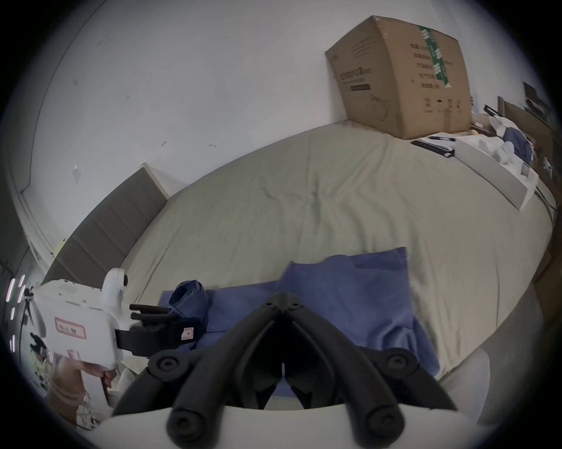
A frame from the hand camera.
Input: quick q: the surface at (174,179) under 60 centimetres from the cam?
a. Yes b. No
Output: b. No
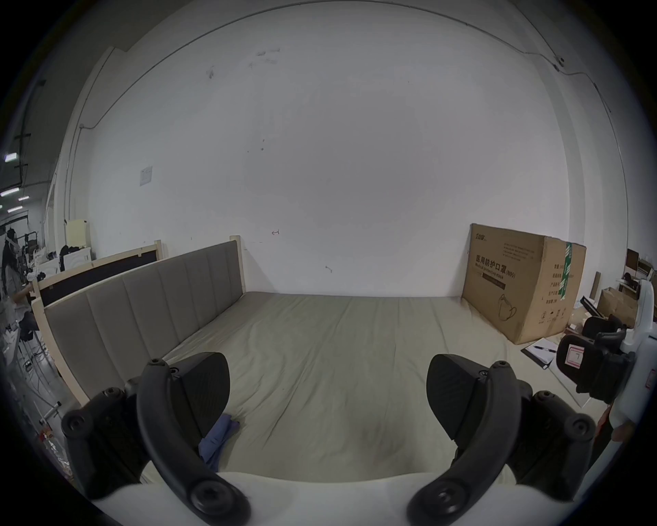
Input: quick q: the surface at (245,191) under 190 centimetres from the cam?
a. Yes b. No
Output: a. Yes
